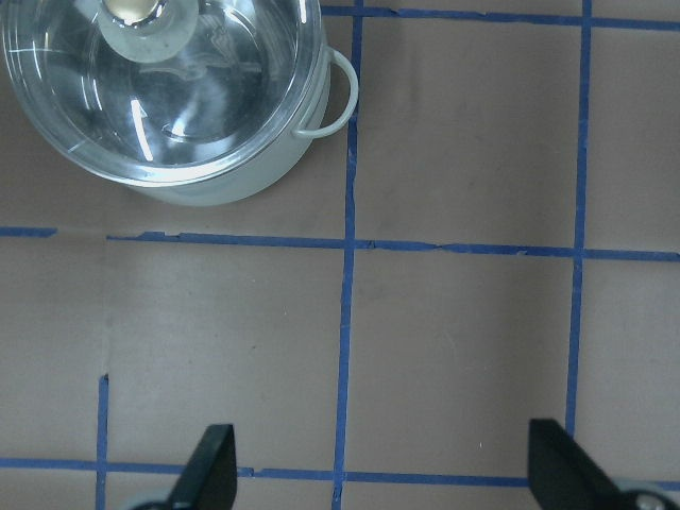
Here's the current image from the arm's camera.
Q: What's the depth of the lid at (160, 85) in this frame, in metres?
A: I'd say 0.447 m.
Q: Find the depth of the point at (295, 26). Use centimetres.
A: I'd estimate 39.2 cm.
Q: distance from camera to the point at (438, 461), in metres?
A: Around 0.508 m.
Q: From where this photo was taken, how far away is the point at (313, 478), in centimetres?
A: 50.7 cm, roughly.
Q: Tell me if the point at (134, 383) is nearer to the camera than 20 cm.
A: no
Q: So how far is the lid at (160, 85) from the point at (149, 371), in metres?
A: roughly 0.282 m
